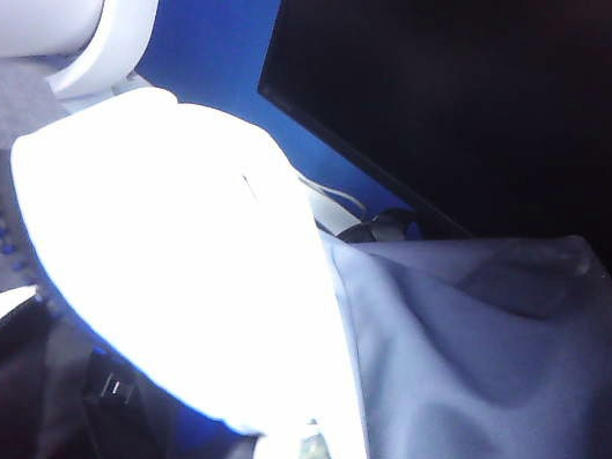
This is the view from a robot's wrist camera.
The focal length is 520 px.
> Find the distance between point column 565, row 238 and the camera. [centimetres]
Approximately 34.1 centimeters.
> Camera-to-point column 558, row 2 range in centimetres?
Approximately 29.0 centimeters.
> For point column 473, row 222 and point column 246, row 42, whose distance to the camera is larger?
Point column 246, row 42.
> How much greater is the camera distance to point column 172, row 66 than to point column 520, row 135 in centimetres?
Approximately 34.5 centimeters.
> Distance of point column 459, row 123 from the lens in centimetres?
Approximately 35.4 centimeters.
